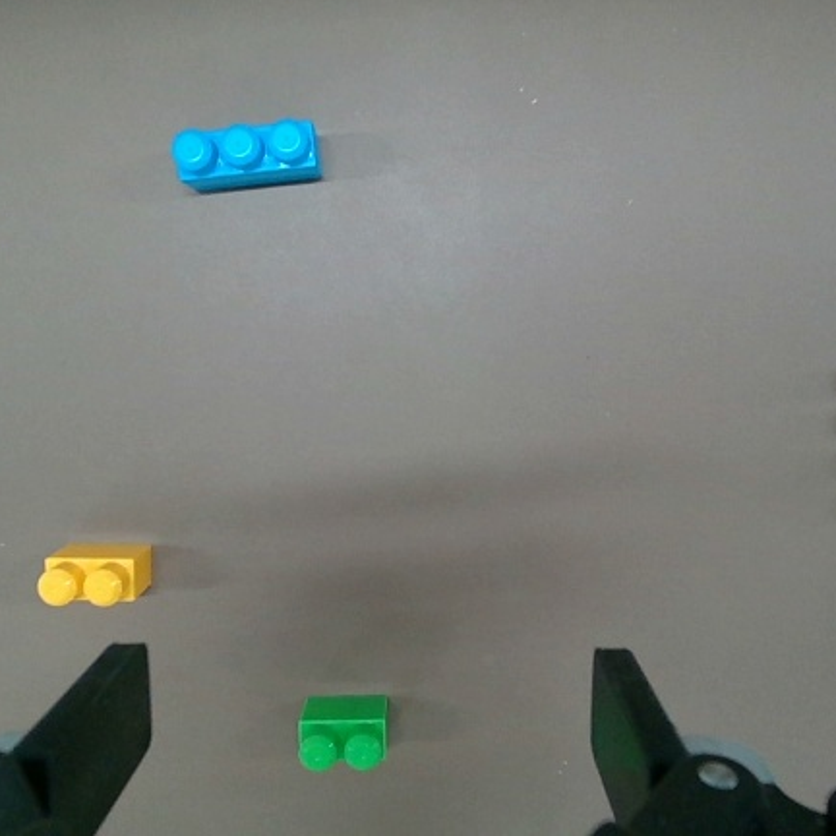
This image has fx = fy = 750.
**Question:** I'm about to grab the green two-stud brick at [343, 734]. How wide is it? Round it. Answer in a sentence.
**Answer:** The real-world width of the green two-stud brick at [343, 734] is close to 6 centimeters.

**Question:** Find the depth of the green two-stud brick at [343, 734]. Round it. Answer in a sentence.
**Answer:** In this image, the depth of the green two-stud brick at [343, 734] is roughly 53 centimeters.

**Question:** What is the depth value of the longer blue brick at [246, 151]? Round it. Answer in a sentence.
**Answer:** The longer blue brick at [246, 151] sits 49 centimeters from the camera.

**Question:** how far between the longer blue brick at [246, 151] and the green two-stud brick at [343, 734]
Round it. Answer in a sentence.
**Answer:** The estimated distance from the green two-stud brick at [343, 734] to the longer blue brick at [246, 151] is 41 centimeters.

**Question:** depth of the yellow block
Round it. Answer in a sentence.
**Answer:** Seen from the camera, the yellow block lies at a depth of 51 centimeters.

